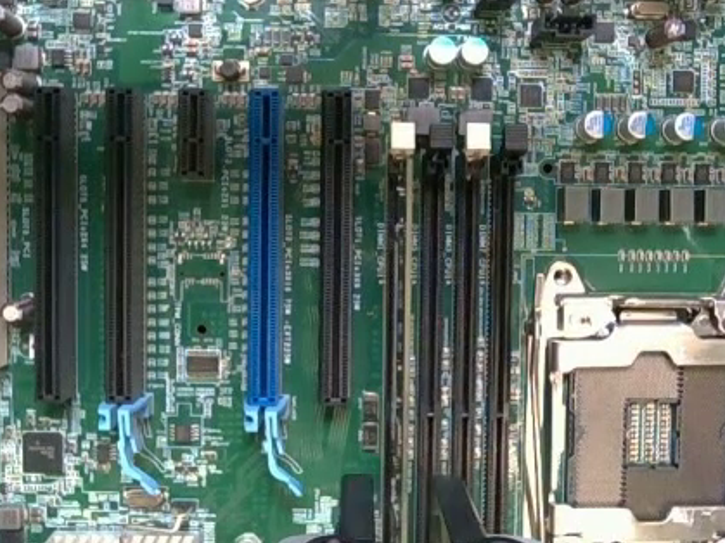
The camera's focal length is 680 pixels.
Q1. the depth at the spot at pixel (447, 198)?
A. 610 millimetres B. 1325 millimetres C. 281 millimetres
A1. C

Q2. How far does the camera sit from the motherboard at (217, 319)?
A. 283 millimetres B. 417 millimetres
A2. A

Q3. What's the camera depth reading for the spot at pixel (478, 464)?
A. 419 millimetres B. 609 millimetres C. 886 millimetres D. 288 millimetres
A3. D

